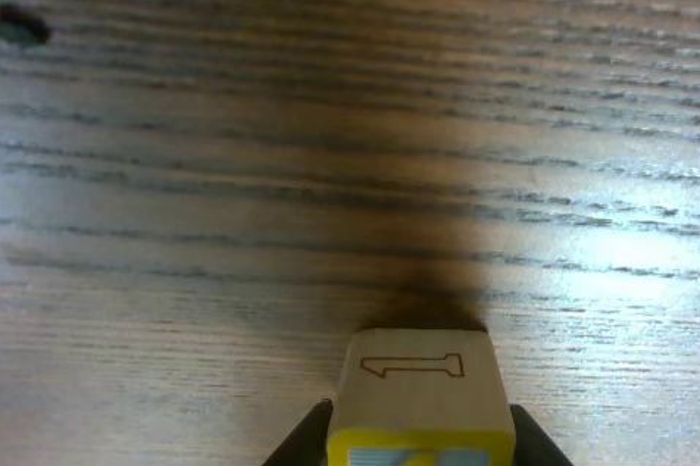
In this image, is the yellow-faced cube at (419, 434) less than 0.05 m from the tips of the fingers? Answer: yes
